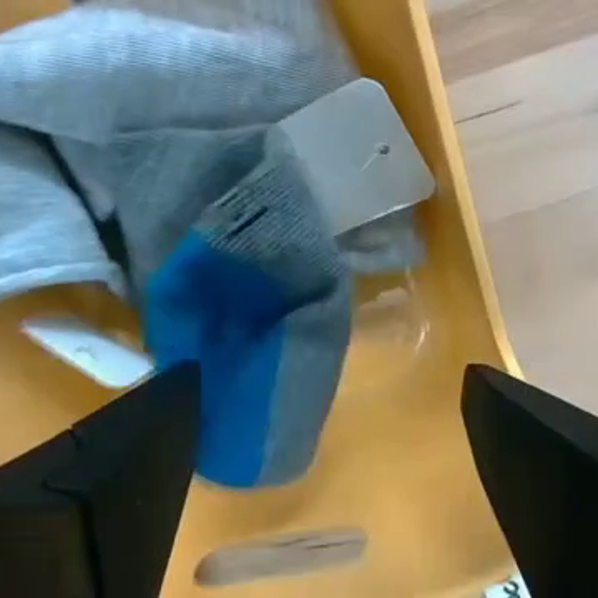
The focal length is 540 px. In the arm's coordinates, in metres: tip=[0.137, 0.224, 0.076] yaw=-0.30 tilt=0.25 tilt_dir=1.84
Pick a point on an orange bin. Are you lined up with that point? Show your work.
Orange bin: at (447, 333)
Spot straight below the gripper: (338, 370)
Gap right in the image ≈ 0.033 m
Gap up in the image ≈ 0.001 m
Image right, in the arm's axes = (cos(yaw), sin(yaw)) = (cos(-0.30), sin(-0.30)) = (0.955, -0.296)
Image up, in the arm's axes = (-sin(yaw), cos(yaw)) = (0.296, 0.955)
Move = gap right × image right + gap up × image up = 0.033 × (0.955, -0.296) + 0.001 × (0.296, 0.955) = (0.032, -0.009) m
New position = tip + move = (0.137, 0.224) + (0.032, -0.009) = (0.169, 0.215) m
Length of the move = √(0.032² + (-0.009)²) = 0.033 m
Lined up (within 0.02 m)? 0.033 ≥ 0.02, so no
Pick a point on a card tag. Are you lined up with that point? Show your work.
Card tag: at (356, 153)
Spot straight below the gripper: (338, 370)
Gap right in the image ≈ 0.004 m
Gap up in the image ≈ 0.052 m
Image right, in the arm's axes = (cos(yaw), sin(yaw)) = (cos(-0.30), sin(-0.30)) = (0.955, -0.296)
Image up, in the arm's axes = (-sin(yaw), cos(yaw)) = (0.296, 0.955)
Move = gap right × image right + gap up × image up = 0.004 × (0.955, -0.296) + 0.052 × (0.296, 0.955) = (0.019, 0.048) m
New position = tip + move = (0.137, 0.224) + (0.019, 0.048) = (0.156, 0.272) m
Length of the move = √(0.019² + 0.048²) = 0.052 m
Lined up (within 0.02 m)? 0.052 ≥ 0.02, so no
